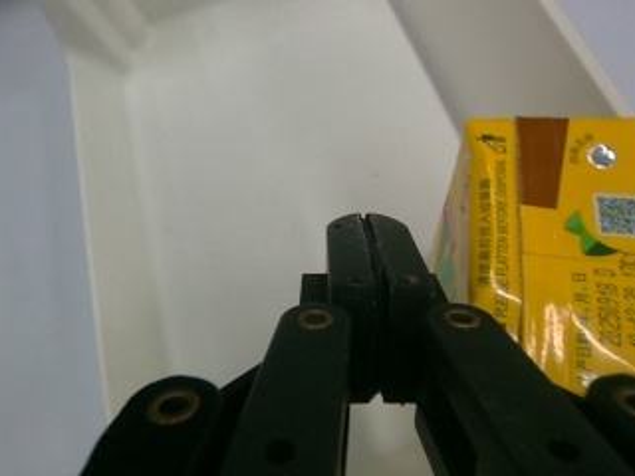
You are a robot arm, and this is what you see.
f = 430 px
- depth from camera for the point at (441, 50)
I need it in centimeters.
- 22.6 cm
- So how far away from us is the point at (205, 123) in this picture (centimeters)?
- 24.6 cm
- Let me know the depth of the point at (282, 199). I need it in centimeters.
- 22.2 cm
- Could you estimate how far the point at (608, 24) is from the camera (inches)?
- 9.0 in
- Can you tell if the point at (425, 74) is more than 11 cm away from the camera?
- yep
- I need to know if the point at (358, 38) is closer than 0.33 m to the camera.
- yep
